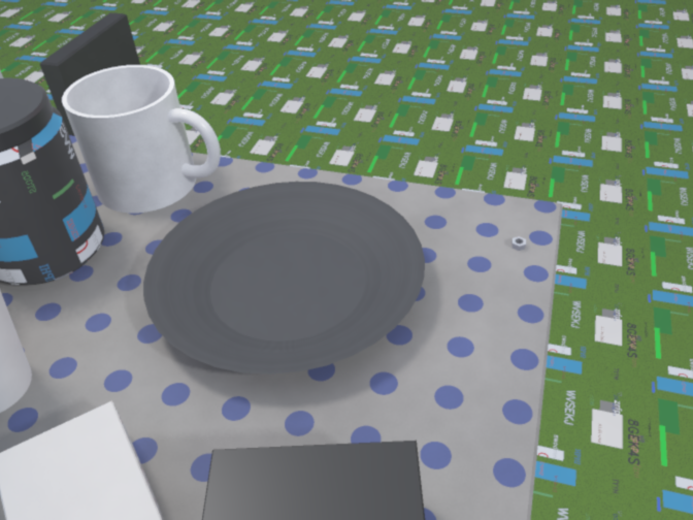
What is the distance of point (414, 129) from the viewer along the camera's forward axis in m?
2.408

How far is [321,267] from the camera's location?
47.9 centimetres

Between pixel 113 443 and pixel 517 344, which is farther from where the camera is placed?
pixel 517 344

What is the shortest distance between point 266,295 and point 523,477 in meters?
0.207

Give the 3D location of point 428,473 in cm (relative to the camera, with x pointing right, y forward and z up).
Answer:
(4.5, 35.9, -11.6)

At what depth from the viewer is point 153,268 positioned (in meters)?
0.460

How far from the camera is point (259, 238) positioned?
1.663ft

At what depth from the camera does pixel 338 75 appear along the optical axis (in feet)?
9.021

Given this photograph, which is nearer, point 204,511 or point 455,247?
point 204,511

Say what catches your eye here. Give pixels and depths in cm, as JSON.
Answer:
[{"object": "plate", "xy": [284, 278], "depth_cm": 47.3}, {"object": "jar", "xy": [11, 177], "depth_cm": 42.3}, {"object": "mug", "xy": [138, 141], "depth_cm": 50.5}]

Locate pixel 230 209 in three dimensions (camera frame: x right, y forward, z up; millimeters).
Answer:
(-90, 513, 39)

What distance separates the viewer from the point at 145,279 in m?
0.452

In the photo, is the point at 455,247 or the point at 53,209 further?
the point at 455,247

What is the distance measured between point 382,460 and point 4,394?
0.789 ft

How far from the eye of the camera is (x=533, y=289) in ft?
1.503

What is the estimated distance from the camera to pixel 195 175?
0.545 m

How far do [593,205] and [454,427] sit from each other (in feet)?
5.946

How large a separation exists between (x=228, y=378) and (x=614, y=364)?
54.14 inches
